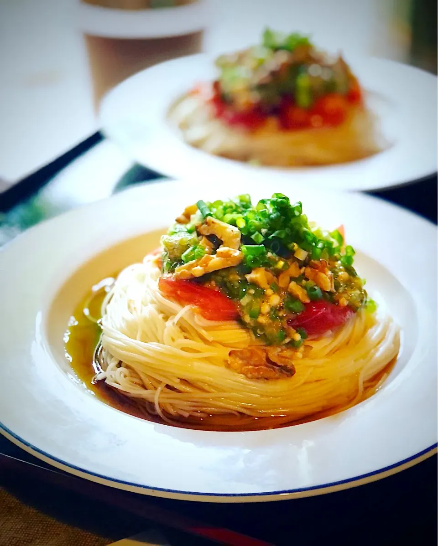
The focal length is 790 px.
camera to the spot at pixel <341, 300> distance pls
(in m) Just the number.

0.366

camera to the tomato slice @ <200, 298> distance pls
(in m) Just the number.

0.367

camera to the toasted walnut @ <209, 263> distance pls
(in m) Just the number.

0.355

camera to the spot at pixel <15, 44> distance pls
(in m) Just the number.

0.512

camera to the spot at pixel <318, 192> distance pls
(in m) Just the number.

0.460

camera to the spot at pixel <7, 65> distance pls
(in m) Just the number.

0.512

